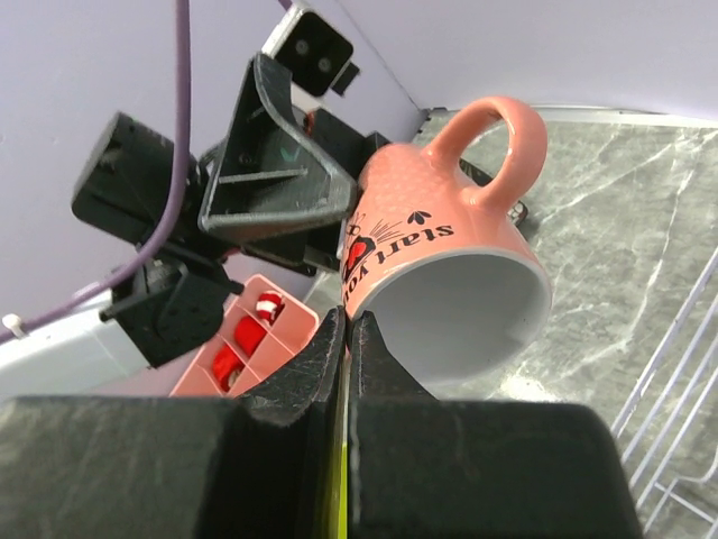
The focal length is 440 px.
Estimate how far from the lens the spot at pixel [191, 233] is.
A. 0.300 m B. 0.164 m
A
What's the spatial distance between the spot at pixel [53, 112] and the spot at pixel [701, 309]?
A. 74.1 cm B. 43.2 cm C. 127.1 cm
A
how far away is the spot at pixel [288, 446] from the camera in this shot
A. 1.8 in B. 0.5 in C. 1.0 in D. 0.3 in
A
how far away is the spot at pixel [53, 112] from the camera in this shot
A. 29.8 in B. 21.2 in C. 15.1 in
B
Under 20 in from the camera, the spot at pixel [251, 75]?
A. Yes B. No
A
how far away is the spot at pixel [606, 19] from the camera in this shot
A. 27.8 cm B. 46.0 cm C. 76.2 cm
B
